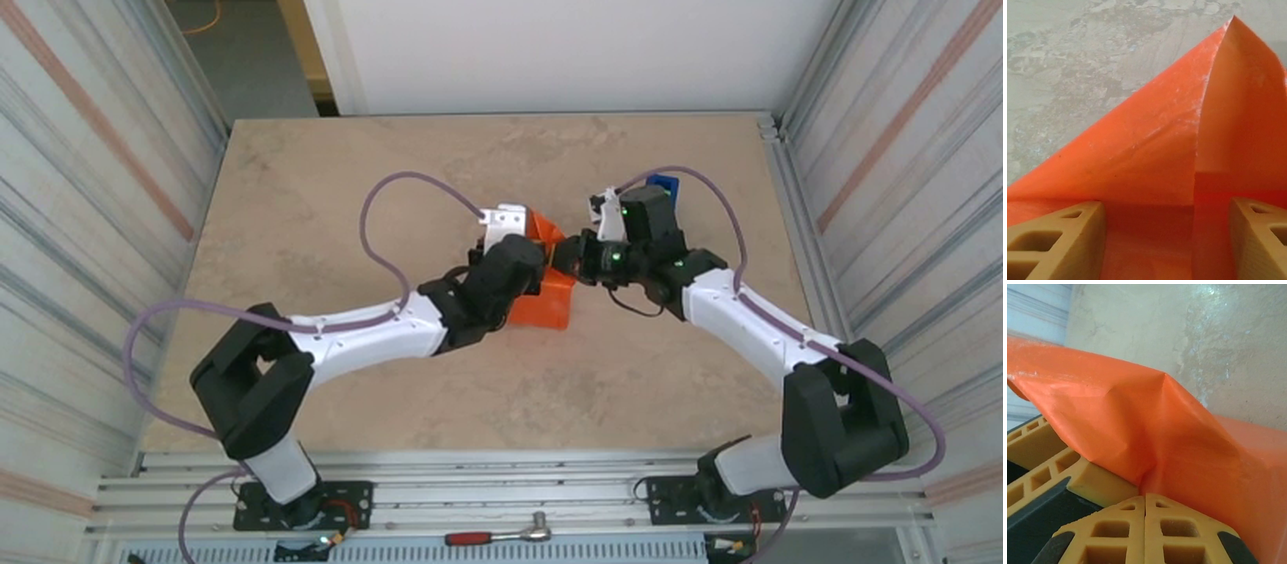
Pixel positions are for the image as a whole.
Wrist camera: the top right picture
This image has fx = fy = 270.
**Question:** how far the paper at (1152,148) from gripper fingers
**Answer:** 1.1 inches

